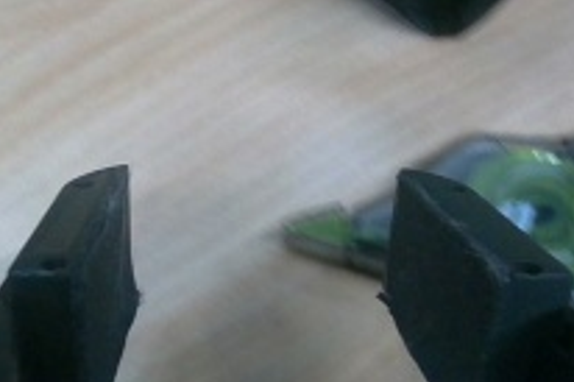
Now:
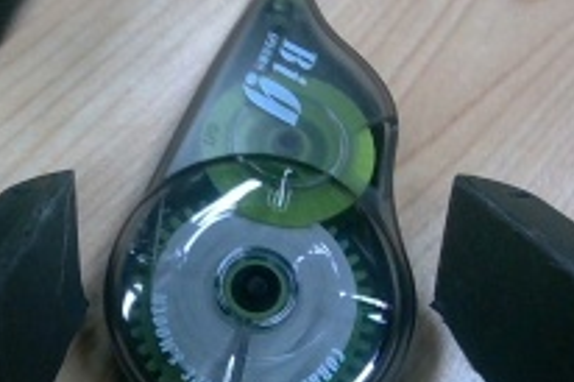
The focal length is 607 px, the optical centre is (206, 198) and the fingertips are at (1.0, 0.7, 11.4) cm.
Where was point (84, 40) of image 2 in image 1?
[535, 44]
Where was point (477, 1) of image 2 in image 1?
out of view
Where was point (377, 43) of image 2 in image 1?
out of view
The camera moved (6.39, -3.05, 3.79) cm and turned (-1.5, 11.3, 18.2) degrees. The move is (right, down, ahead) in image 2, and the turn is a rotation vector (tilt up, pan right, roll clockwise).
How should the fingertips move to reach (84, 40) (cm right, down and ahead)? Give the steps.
Same point in image 1: (535, 44)
Lens distortion: small
Without the rotation = (535, 44) rotated by (1.5, -11.3, -18.2) degrees = (337, -32)
Parallax in x = 337 - 84 = 253 px
Pixels from centre = 337 - 206 = 131 px
Depth = (focal length * move right - pixels from centre * move ahead) / parallax = (607 * 6.39 - 131 * 3.79) / 253 = (3878.73 - 496.49) / 253 = 3382.24 / 253 = 13.4 cm
Right of the camera = (x - centre x) * depth / focal length = (84 - 206) * 13.4 / 607 = -2.7 cm
Down from the camera = (y - centre y) * depth / focal length = (40 - 198) * 13.4 / 607 = -3.5 cm
Offset = (right, down, depth) - fingertips = (-2.7, -3.5, 13.4) - (1.0, 0.7, 11.4) = (-3.7, -4.2, 2.0) cm
Is that point where the fingertips would close? no
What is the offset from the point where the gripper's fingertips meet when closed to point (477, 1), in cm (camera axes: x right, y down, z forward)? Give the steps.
Same point in image 1: out of view, so can't triangulate
Estimated depth ~ 13.9 cm
Right of the camera = (x - centre x) * depth / focal length = (477 - 206) * 13.9 / 607 = 6.2 cm
Down from the camera = (y - centre y) * depth / focal length = (1 - 198) * 13.9 / 607 = -4.5 cm
Offset = (right, down, depth) - fingertips = (6.2, -4.5, 13.9) - (1.0, 0.7, 11.4) = (5.2, -5.2, 2.5) cm
Is that point where the fingertips would close? no
